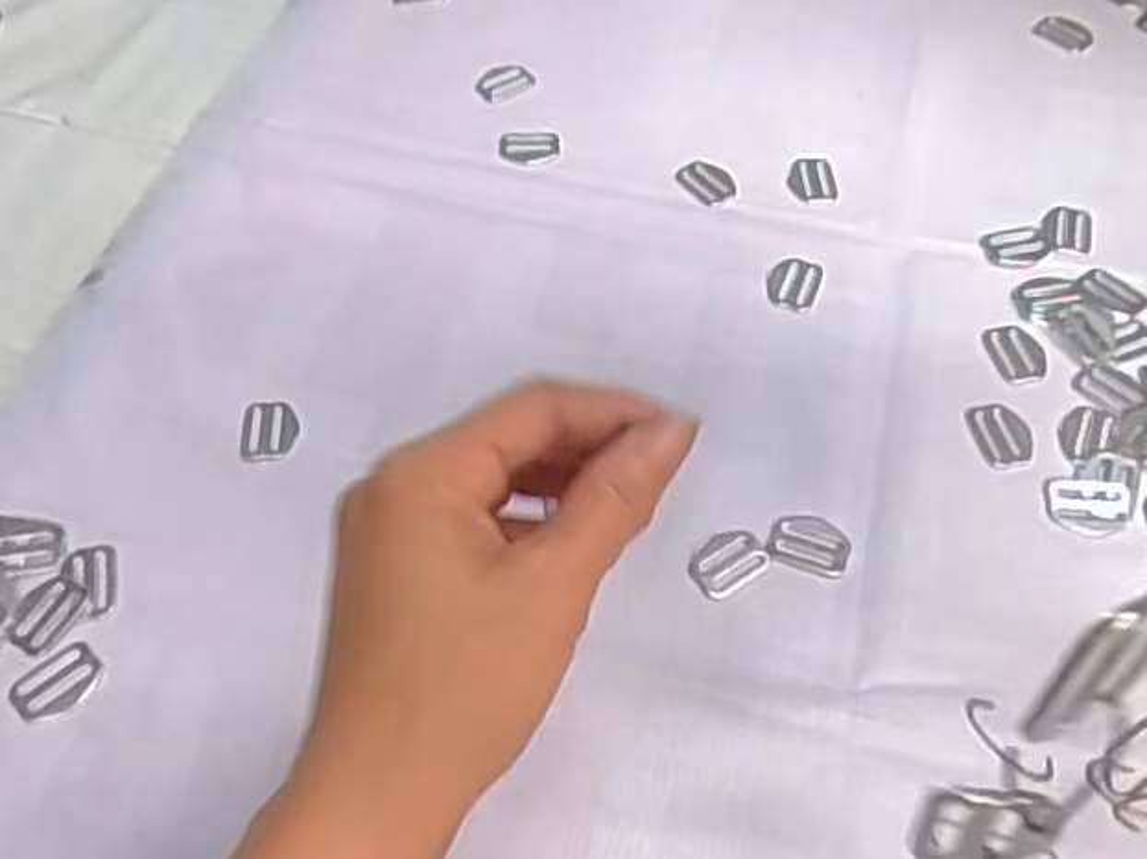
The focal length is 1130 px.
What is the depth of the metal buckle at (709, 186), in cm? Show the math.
Edge pixels: (685, 164), (730, 200)
True span ≈ 3.0 cm
Span in the image = √((730 − 685)² + (200 − 164)²) = 58 px
Depth = focal length × true span / span in the image = 1130 × 3.0 / 58 = 58.4 cm
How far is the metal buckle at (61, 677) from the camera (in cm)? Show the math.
Edge pixels: (17, 713), (97, 656)
True span ≈ 3.8 cm
Span in the image = √((97 − 17)² + (713 − 656)²) = 98 px
Depth = focal length × true span / span in the image = 1130 × 3.8 / 98 = 43.8 cm
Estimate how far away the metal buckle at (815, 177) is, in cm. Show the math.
Edge pixels: (786, 180), (836, 180)
True span ≈ 2.7 cm
Span in the image = 836 − 786 = 50 px
Depth = focal length × true span / span in the image = 1130 × 2.7 / 50 = 61.0 cm
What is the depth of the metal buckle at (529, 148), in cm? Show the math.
Edge pixels: (498, 148), (560, 148)
True span ≈ 3.4 cm
Span in the image = 560 − 498 = 62 px
Depth = focal length × true span / span in the image = 1130 × 3.4 / 62 = 62.0 cm
